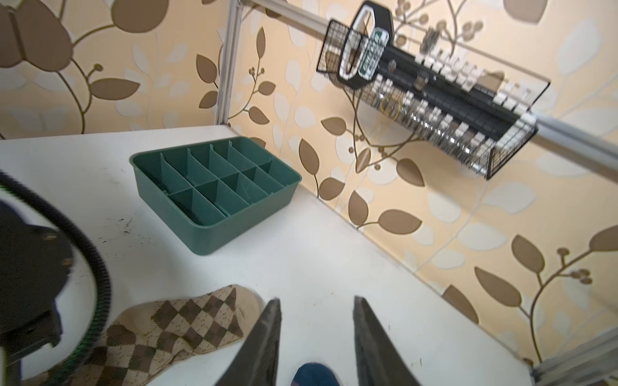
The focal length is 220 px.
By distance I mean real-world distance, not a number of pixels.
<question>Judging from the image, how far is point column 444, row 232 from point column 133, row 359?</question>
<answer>Somewhere around 618mm.</answer>
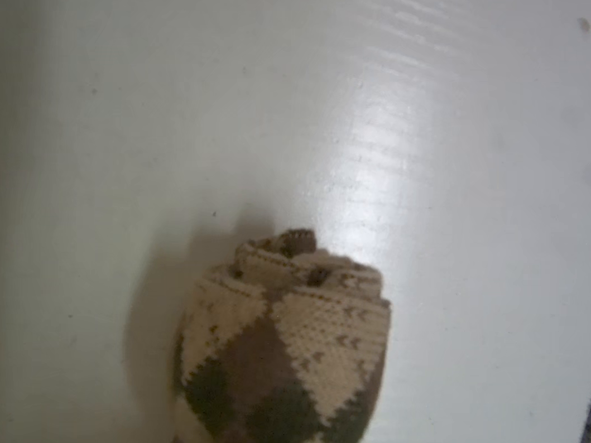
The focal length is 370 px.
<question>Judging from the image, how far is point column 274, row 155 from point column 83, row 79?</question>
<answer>Somewhere around 52mm.</answer>
